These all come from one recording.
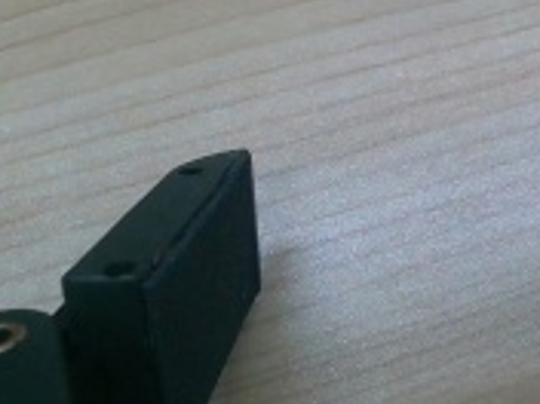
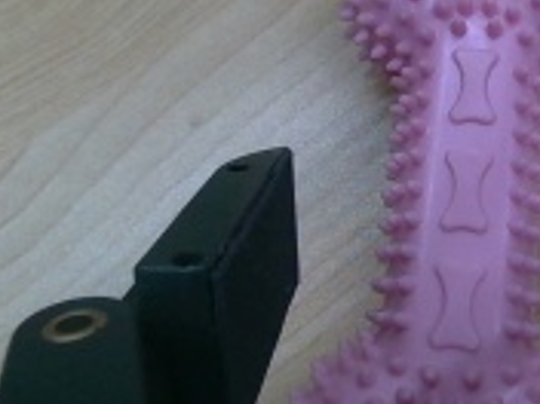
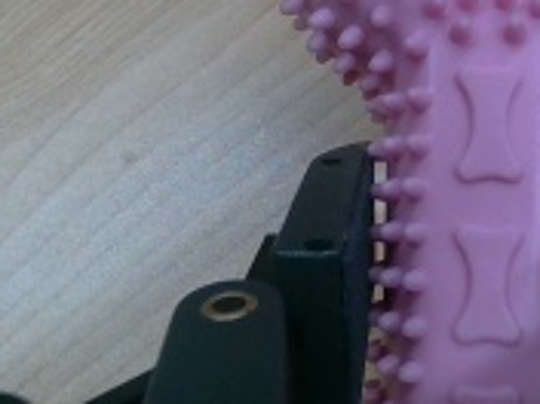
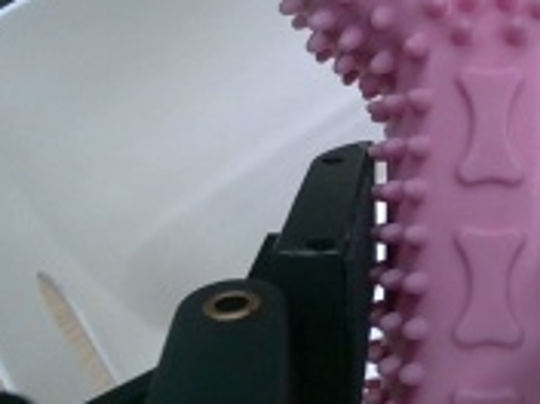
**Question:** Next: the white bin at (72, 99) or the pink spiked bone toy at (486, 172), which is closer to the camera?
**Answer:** the pink spiked bone toy

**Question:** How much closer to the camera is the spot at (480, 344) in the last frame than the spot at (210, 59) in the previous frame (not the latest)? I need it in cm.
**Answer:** 10.7 centimeters

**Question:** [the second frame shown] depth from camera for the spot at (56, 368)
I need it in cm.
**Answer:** approximately 6.8 centimeters

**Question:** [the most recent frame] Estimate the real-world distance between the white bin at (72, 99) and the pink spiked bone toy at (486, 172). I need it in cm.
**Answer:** approximately 17.8 centimeters

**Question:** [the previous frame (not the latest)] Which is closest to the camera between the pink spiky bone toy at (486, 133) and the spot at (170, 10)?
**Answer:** the pink spiky bone toy at (486, 133)

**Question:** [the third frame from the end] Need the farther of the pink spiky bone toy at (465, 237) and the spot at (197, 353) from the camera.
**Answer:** the pink spiky bone toy at (465, 237)

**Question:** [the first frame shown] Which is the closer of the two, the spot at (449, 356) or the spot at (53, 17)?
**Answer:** the spot at (449, 356)

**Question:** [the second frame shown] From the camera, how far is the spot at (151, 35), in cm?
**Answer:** approximately 17.1 centimeters

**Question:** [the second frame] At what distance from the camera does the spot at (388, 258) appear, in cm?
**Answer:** approximately 11.9 centimeters

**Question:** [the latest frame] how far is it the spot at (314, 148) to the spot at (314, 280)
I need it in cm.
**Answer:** approximately 24.3 centimeters

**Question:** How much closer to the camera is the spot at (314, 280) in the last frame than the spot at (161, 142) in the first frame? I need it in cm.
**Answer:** 5.1 centimeters

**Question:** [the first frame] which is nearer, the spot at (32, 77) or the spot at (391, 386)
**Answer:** the spot at (391, 386)

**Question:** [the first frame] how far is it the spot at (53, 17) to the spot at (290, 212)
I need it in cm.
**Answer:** approximately 6.6 centimeters

